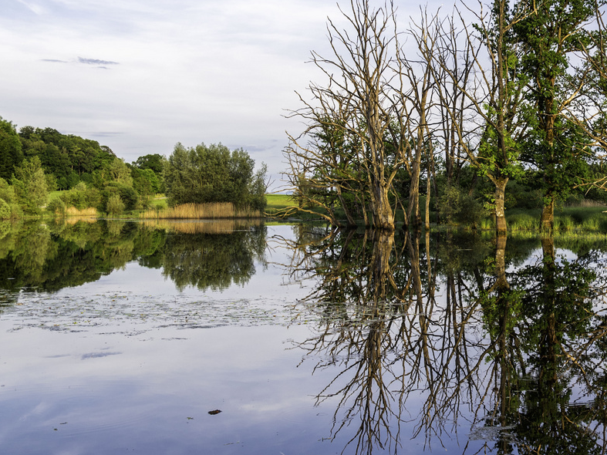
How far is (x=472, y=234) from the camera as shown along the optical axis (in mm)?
33757

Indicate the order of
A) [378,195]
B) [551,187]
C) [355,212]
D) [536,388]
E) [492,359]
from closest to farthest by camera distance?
[536,388] → [492,359] → [551,187] → [378,195] → [355,212]

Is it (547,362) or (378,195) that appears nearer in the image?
(547,362)

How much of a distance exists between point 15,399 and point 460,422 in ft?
13.8

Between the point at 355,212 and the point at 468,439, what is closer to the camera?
the point at 468,439

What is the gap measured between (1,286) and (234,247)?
13.2 meters

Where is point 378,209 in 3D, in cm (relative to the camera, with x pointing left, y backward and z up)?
(-394, -3520, 92)

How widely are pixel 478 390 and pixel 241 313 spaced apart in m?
6.05

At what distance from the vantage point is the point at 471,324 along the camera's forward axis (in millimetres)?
9848

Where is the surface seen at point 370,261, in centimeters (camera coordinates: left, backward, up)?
(-205, -2039, -103)

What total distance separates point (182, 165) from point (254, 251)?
42.0 meters

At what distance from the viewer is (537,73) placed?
91.0 ft

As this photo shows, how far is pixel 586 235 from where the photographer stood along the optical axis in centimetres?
2922

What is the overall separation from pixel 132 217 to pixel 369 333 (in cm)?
6468

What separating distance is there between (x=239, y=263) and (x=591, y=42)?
17898 millimetres

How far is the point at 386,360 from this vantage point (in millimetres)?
7969

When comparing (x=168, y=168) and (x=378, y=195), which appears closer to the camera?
(x=378, y=195)

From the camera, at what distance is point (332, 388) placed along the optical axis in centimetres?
691

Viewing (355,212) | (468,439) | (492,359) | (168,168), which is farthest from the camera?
(168,168)

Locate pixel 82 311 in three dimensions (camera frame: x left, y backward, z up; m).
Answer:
(3.81, -12.10, -1.47)

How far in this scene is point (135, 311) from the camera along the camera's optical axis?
12.1 metres

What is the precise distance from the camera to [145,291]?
48.2 feet

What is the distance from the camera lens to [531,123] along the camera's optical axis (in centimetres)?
2780
